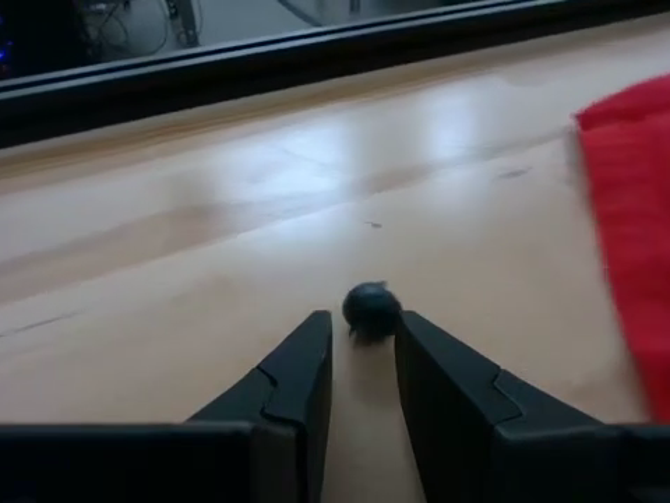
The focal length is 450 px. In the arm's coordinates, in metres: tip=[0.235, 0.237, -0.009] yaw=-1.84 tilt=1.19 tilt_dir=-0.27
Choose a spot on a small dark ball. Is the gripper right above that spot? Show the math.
Small dark ball: at (367, 308)
Spot straight below the gripper: (371, 336)
Gap right in the image ≈ 0.000 m
Gap up in the image ≈ 0.005 m
Image right, in the arm's axes = (cos(yaw), sin(yaw)) = (cos(-1.84), sin(-1.84)) = (-0.266, -0.964)
Image up, in the arm's axes = (-sin(yaw), cos(yaw)) = (0.964, -0.266)
Move = gap right × image right + gap up × image up = 0.000 × (-0.266, -0.964) + 0.005 × (0.964, -0.266) = (0.005, -0.001) m
Goal = tip + move = (0.235, 0.237) + (0.005, -0.001) = (0.240, 0.236) m
Length of the move = √(0.005² + (-0.001)²) = 0.005 m
Lined up (within 0.02 m)? 0.005 < 0.02, so yes
